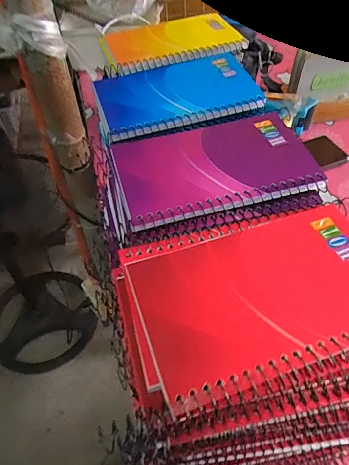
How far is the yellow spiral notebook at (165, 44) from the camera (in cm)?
37.5
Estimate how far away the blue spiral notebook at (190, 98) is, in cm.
31.9
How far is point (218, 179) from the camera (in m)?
0.251
